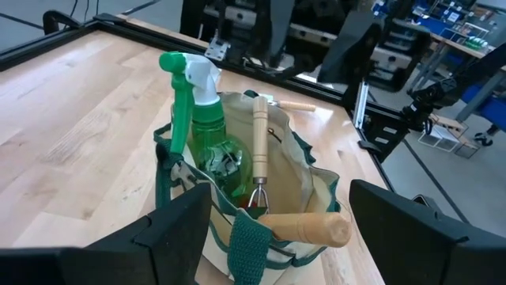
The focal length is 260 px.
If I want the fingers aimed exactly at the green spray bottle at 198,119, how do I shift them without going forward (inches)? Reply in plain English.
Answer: In the plane perpendicular to the gripper's axis, the tool must move to align with the green spray bottle at 198,119 by 2.3 inches to the left and 0.1 inches up.
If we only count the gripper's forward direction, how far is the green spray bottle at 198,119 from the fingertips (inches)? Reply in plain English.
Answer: The fingertips would come level with the green spray bottle at 198,119 after a forward move of 4.5 inches.
